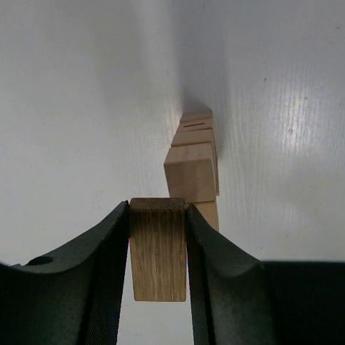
Can you tell how far the wood block @ (158, 251) is from the camera?
(1) 6 inches
(2) 3 inches
Answer: 1
distance camera the spot at (240, 144)
(1) 24 inches
(2) 11 inches
Answer: 2
Along the viewing direction, how far away is the spot at (36, 94)?
(1) 21 inches
(2) 3 inches
(3) 11 inches
(4) 6 inches
Answer: 3
So which is further, the spot at (135, 284) or the spot at (77, 248)?
(1) the spot at (77, 248)
(2) the spot at (135, 284)
Answer: 2
How far is the spot at (331, 128) from where the picture was taken?
(1) 39 inches
(2) 11 inches
(3) 20 inches
(4) 75 inches
Answer: 2
Quick one: depth of the spot at (241, 219)?
(1) 8 inches
(2) 13 inches
Answer: 2
